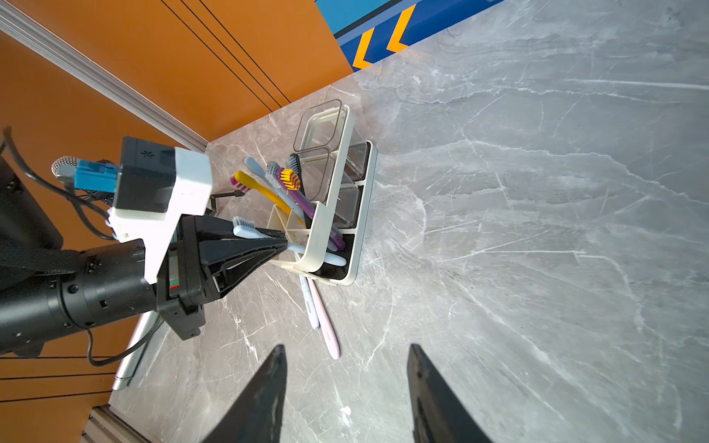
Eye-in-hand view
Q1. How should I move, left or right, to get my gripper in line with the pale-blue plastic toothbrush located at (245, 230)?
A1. Left.

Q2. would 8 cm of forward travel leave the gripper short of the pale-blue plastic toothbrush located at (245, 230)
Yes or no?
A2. yes

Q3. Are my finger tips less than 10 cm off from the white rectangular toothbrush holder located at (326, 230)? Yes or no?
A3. no

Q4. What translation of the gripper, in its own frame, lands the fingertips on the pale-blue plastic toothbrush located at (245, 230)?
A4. 9.2 cm left / 2.3 cm down / 13.0 cm forward.

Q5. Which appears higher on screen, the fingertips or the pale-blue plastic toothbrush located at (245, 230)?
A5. The pale-blue plastic toothbrush located at (245, 230).

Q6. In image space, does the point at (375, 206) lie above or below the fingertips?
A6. Above.

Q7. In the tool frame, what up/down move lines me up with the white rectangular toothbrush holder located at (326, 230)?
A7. 5.8 cm down.

